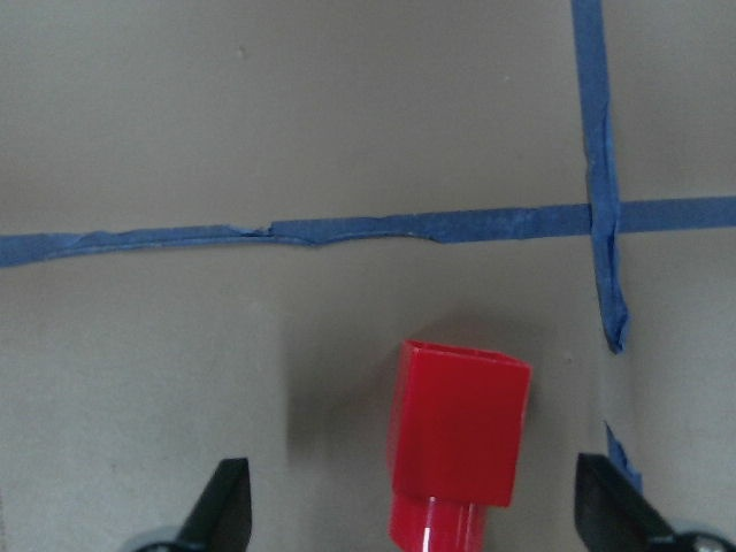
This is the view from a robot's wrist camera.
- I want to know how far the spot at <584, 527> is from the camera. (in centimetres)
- 14.0cm.
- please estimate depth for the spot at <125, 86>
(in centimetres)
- 16.8cm.
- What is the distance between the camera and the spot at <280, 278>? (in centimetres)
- 16.7cm.
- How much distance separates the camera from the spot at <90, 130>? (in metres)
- 0.167m.
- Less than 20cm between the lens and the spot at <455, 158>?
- Yes.
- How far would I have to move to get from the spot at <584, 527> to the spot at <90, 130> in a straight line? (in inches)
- 7.2in.
